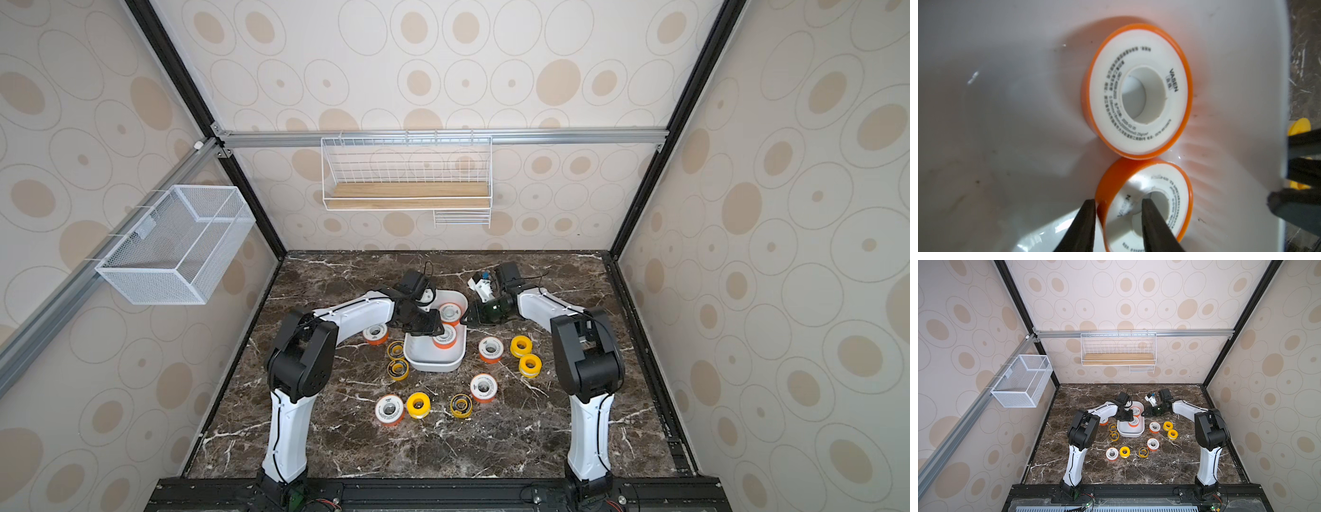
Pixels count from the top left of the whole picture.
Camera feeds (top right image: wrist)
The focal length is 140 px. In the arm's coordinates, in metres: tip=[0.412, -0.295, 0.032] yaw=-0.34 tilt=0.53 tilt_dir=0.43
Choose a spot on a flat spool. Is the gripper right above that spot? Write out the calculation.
Flat spool: at (1136, 141)
Spot straight below the gripper: (1117, 205)
Offset right in the picture ~ 0.007 m
Offset up in the picture ~ 0.043 m
Picture right, in the arm's axes = (cos(yaw), sin(yaw)) = (cos(-0.34), sin(-0.34)) = (0.943, -0.333)
Picture up, in the arm's axes = (-sin(yaw), cos(yaw)) = (0.333, 0.943)
Move = offset right * picture right + offset up * picture up = 0.007 * (0.943, -0.333) + 0.043 * (0.333, 0.943) = (0.021, 0.038) m
New position = tip + move = (0.412, -0.295) + (0.021, 0.038) = (0.433, -0.257) m
Distance to move = sqrt(0.021**2 + 0.038**2) = 0.043 m
Lined up (within 0.02 m)? 0.043 >= 0.02, so no
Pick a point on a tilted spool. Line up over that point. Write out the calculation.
Tilted spool: at (1177, 196)
Spot straight below the gripper: (1117, 205)
Offset right in the picture ~ 0.041 m
Offset up in the picture ~ 0.003 m
Picture right, in the arm's axes = (cos(yaw), sin(yaw)) = (cos(-0.34), sin(-0.34)) = (0.943, -0.333)
Picture up, in the arm's axes = (-sin(yaw), cos(yaw)) = (0.333, 0.943)
Move = offset right * picture right + offset up * picture up = 0.041 * (0.943, -0.333) + 0.003 * (0.333, 0.943) = (0.040, -0.011) m
New position = tip + move = (0.412, -0.295) + (0.040, -0.011) = (0.452, -0.306) m
Distance to move = sqrt(0.040**2 + (-0.011)**2) = 0.041 m
Lined up already (within 0.02 m)? 0.041 >= 0.02, so no
